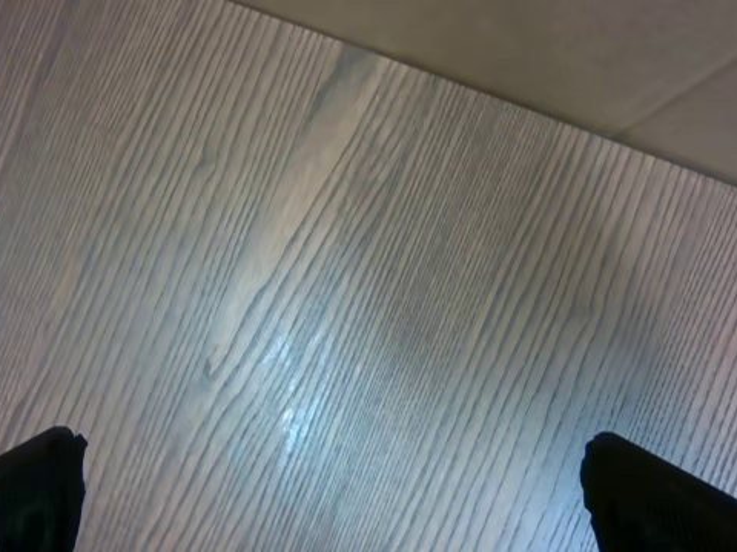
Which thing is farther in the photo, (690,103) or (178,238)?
(178,238)

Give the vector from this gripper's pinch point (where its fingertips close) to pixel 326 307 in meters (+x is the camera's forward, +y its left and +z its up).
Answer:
(0.256, 0.025, 0.012)

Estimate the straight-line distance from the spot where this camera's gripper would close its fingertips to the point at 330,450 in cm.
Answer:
26.6

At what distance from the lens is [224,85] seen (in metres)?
0.360

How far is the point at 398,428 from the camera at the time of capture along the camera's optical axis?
0.346 m

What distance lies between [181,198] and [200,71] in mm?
96

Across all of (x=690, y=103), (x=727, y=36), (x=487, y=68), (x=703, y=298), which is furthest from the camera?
(x=703, y=298)

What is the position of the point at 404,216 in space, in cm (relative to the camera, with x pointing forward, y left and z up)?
(35.3, -2.5, 4.2)

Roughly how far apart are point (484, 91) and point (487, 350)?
18.3cm

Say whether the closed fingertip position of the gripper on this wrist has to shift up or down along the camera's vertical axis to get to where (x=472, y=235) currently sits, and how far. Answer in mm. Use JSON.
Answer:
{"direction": "up", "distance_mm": 63}

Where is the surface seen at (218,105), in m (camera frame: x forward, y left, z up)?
(0.359, 0.110, 0.126)

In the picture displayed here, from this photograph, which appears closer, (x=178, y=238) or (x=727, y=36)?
(x=727, y=36)

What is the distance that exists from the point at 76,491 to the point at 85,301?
306 mm

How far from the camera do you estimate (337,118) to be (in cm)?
35.7

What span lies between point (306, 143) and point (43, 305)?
227 mm

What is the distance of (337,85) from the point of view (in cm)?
35.9

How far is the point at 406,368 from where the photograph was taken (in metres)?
0.348

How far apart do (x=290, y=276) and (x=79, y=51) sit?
0.778 ft

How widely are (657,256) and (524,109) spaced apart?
5.39 inches

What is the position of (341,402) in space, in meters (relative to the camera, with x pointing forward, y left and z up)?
(0.347, 0.019, -0.088)

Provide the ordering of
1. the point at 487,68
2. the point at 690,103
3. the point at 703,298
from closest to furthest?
the point at 690,103 → the point at 487,68 → the point at 703,298

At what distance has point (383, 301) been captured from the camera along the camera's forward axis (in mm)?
350

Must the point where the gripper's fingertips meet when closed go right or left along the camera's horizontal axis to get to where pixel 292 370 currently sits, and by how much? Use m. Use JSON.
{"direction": "left", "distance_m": 0.049}

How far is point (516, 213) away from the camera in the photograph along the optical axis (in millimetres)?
352

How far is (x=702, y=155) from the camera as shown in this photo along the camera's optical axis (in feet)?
1.085

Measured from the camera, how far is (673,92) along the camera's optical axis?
27.8 centimetres

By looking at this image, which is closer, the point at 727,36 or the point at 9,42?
the point at 727,36
